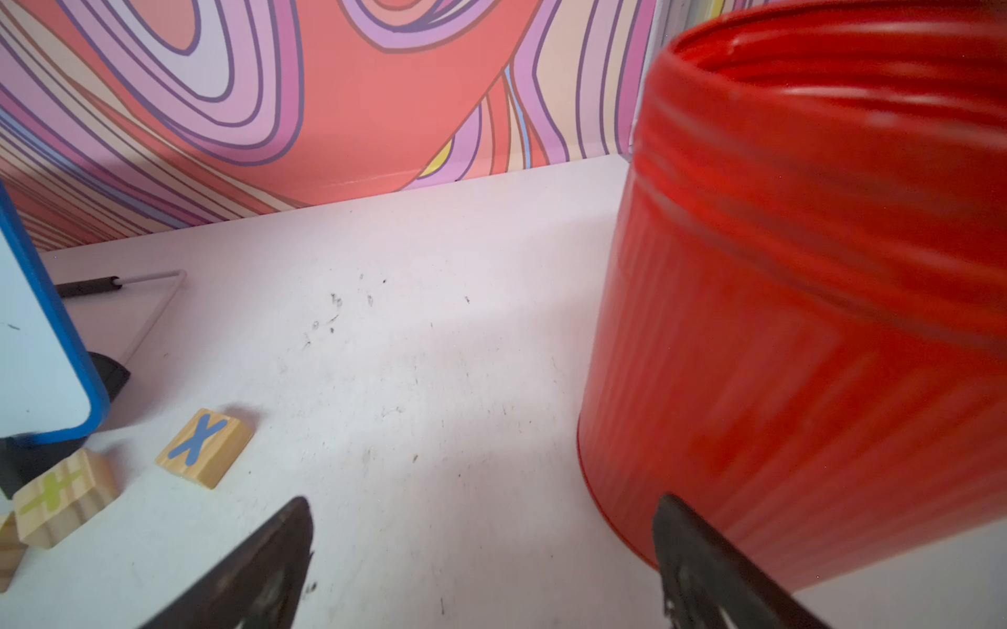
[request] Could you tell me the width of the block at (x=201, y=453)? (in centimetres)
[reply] 3.2 centimetres
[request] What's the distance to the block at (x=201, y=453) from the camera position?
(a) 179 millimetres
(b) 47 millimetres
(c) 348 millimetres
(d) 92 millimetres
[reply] a
